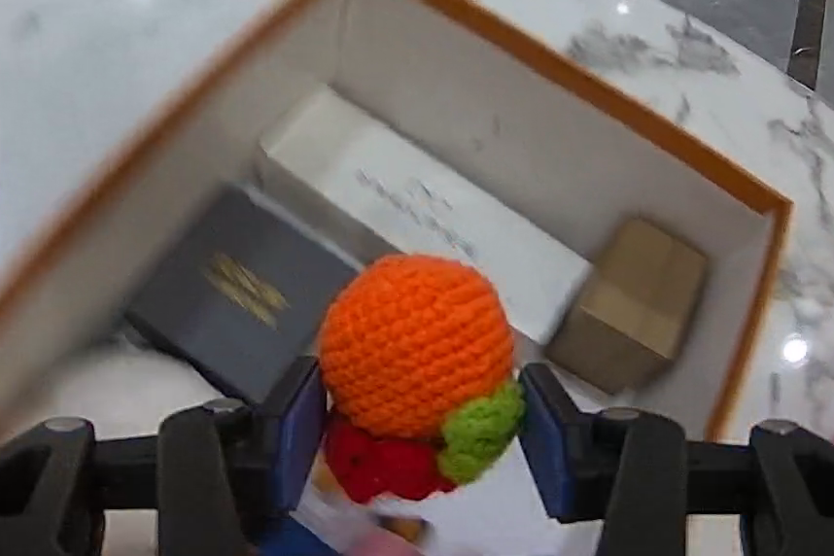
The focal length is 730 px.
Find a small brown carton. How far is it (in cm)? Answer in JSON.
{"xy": [637, 304], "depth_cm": 28.8}
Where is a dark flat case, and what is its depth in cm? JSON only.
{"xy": [233, 289], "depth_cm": 28.2}
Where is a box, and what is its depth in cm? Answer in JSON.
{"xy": [757, 289], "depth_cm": 24.7}
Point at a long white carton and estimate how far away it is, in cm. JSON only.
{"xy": [416, 202], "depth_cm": 32.6}
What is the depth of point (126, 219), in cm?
24.0
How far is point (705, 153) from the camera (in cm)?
26.9
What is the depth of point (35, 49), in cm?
36.4
